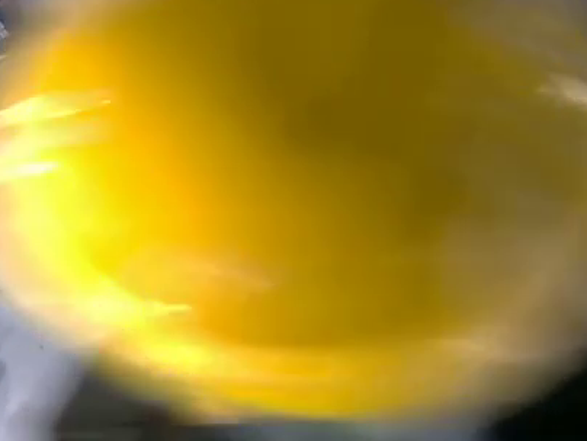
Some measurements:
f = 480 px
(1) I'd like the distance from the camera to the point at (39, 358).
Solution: That's 9.8 in.
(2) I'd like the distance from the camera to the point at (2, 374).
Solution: That's 9.7 in.
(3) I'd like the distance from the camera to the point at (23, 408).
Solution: That's 9.3 in.
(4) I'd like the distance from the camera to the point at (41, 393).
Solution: That's 9.4 in.
